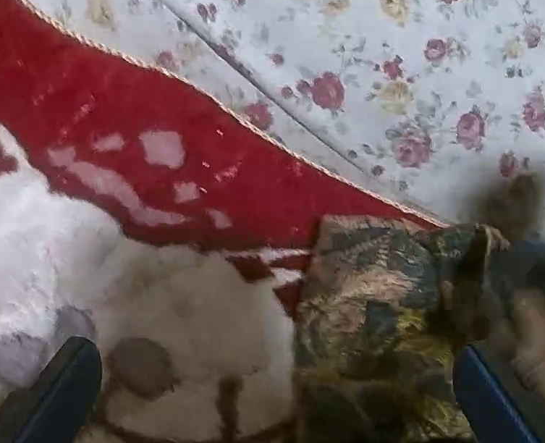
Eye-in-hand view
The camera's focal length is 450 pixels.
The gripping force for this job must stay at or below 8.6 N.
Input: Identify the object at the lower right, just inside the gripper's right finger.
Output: It is a piece of cloth with a mottled green, brown and yellowish camouflage-like pattern.
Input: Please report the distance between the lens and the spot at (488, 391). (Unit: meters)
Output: 0.087
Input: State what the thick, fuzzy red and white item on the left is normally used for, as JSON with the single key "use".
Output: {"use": "keeping a person warm, such as when sleeping or resting"}
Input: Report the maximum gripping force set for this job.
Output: 8.6 N
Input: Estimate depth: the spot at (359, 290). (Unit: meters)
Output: 0.195
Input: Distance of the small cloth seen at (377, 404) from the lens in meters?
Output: 0.160
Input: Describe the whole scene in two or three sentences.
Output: A plush red and white blanket with a corded edge lies over a pale fabric printed with pink and yellow flowers. A piece of dark green and brown patterned cloth rests at the lower right, partly blurred. The dark tips of a gripper show at the two bottom corners.
